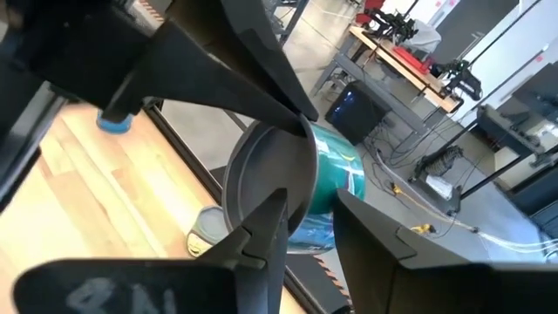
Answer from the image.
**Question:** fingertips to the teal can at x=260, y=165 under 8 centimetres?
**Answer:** yes

